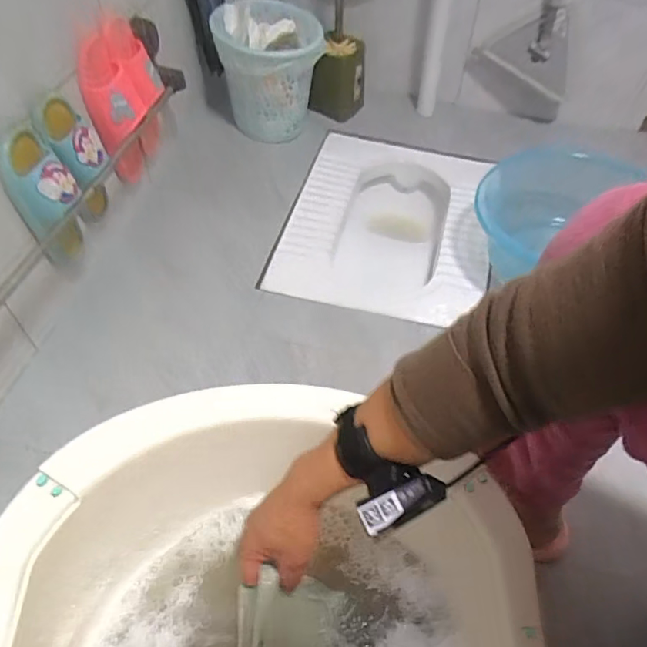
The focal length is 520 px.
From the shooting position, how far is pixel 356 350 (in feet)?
3.182

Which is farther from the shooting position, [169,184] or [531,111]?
[531,111]

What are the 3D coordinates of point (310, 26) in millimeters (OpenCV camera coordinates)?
(-19, -630, 1303)

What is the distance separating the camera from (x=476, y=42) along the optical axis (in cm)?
138.6

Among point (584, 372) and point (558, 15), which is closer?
point (584, 372)

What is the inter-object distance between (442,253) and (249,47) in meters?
0.580

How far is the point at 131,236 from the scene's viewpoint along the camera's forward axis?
102.7 centimetres

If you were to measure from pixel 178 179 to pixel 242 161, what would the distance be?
18.4 centimetres

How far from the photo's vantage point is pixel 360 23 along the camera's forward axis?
1.402 metres

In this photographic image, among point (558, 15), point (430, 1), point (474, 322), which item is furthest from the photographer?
point (430, 1)

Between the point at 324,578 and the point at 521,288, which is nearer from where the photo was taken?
the point at 521,288

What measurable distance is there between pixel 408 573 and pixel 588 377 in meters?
0.383

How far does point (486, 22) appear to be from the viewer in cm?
135.3

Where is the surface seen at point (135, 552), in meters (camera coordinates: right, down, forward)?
(-0.219, 0.268, 0.590)

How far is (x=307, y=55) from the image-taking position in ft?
4.028

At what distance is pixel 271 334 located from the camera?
977mm

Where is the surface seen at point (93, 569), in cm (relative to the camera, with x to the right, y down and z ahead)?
(-24.9, 26.9, 55.2)

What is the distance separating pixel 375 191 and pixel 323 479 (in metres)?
1.023

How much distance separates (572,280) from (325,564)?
1.470 feet

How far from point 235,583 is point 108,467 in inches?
7.79

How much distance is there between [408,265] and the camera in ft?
4.165

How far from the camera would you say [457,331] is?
0.351 m

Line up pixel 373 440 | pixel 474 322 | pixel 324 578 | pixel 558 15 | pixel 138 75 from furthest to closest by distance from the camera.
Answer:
pixel 558 15 → pixel 138 75 → pixel 324 578 → pixel 373 440 → pixel 474 322
